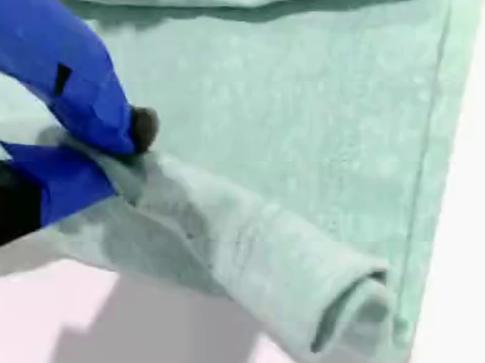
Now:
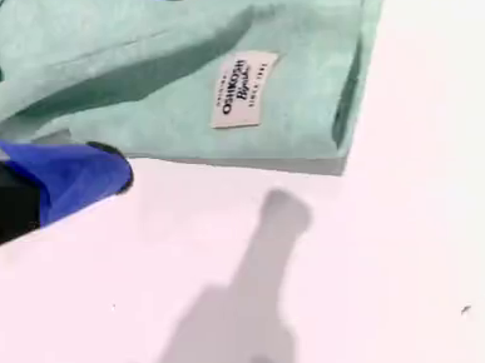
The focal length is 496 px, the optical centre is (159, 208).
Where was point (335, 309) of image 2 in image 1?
out of view
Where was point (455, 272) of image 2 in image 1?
out of view
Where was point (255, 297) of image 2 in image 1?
out of view
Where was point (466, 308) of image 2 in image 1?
out of view
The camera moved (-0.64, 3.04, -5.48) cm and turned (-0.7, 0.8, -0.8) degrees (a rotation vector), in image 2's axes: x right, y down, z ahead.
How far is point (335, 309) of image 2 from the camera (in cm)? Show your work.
Match in image 1: out of view, so can't triangulate
Estimated depth ≈ 13.4 cm
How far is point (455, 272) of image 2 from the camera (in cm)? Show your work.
Match in image 1: out of view, so can't triangulate
Estimated depth ≈ 12.2 cm
